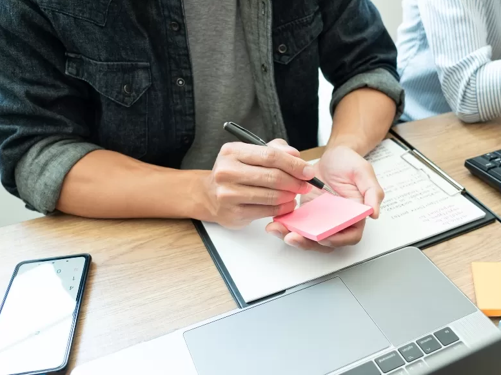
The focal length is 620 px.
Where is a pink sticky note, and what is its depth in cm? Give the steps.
Location: (324, 216)
Edge pixels: (273, 220), (371, 208)
Size in pixels = √((371 - 273)² + (220 - 208)²) = 99 px
Actual size ≈ 9.1 cm
Distance from the camera = focal length · actual size / size in pixels = 620 · 9.1 / 99 = 57.0 cm
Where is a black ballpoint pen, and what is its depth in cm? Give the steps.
Location: (258, 142)
Edge pixels: (224, 123), (336, 194)
Size in pixels = √((336 - 224)² + (194 - 123)²) = 133 px
Actual size ≈ 13.4 cm
Distance from the camera = focal length · actual size / size in pixels = 620 · 13.4 / 133 = 62.5 cm
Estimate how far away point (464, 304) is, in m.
0.528
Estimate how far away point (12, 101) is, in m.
0.613
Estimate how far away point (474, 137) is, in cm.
78.0
